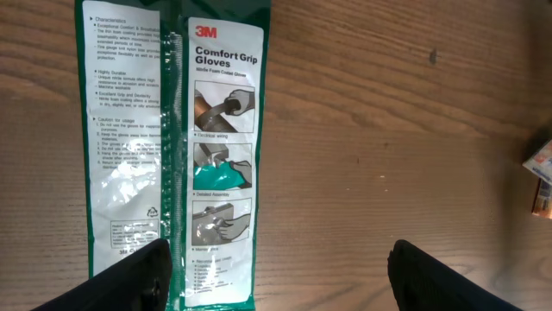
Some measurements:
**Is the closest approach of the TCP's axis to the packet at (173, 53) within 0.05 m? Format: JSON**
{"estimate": false}

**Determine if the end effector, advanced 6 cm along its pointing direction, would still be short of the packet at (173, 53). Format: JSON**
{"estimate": true}

